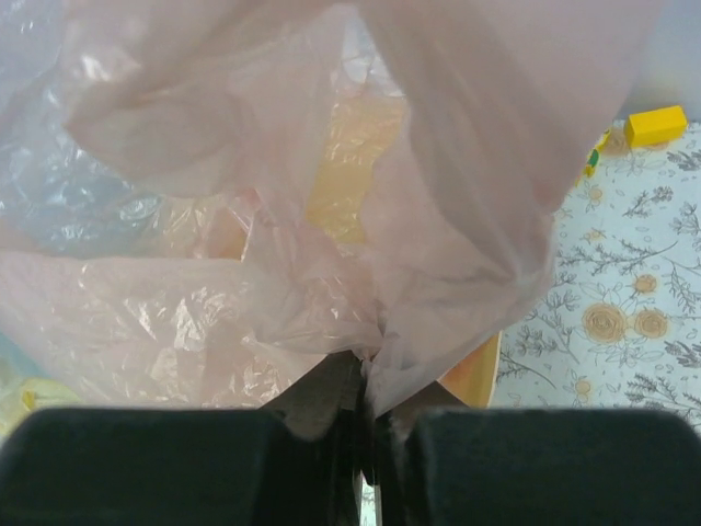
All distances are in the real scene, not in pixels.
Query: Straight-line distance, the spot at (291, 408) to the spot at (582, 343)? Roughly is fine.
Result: Roughly 17 inches.
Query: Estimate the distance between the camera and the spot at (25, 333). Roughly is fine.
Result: That's 8 inches.
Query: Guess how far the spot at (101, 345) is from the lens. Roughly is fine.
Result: It's about 8 inches away.
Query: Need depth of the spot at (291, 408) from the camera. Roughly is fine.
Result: 3 inches, roughly.
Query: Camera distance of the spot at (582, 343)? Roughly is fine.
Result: It's about 17 inches away.
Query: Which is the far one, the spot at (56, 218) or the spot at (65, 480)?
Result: The spot at (56, 218) is more distant.
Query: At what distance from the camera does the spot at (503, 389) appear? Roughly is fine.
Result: I'd say 18 inches.
